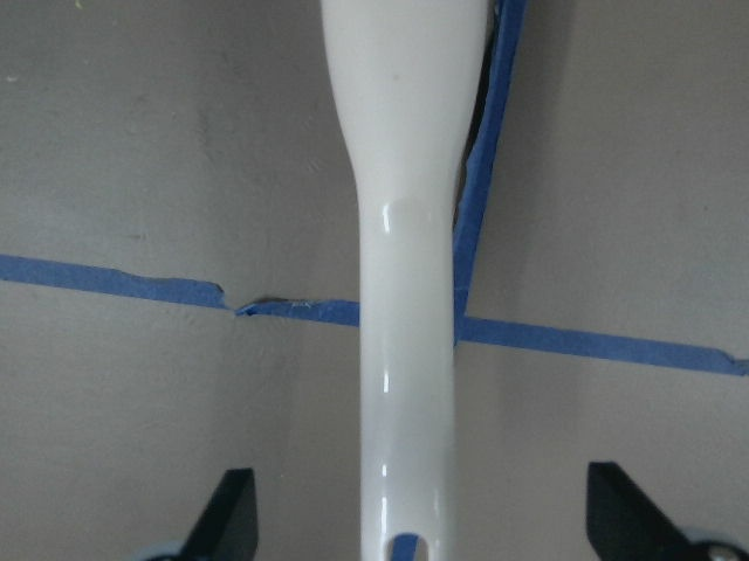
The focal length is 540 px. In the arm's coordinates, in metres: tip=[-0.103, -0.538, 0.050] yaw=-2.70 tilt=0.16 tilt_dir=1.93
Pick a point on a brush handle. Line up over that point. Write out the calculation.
Brush handle: at (404, 57)
Going straight down, the gripper lands at: (417, 477)
Gap right in the picture ≈ -0.003 m
Gap up in the picture ≈ 0.114 m
Picture right, in the arm's axes = (cos(yaw), sin(yaw)) = (cos(-2.70), sin(-2.70)) = (-0.904, -0.427)
Picture up, in the arm's axes = (-sin(yaw), cos(yaw)) = (0.427, -0.904)
Move = gap right · picture right + gap up · picture up = -0.003 · (-0.904, -0.427) + 0.114 · (0.427, -0.904) = (0.051, -0.102) m
Goal = tip + move = (-0.103, -0.538) + (0.051, -0.102) = (-0.052, -0.640) m
Distance to move = √(0.051² + (-0.102)²) = 0.114 m
Lined up before moving (within 0.02 m)? 0.114 ≥ 0.02, so no
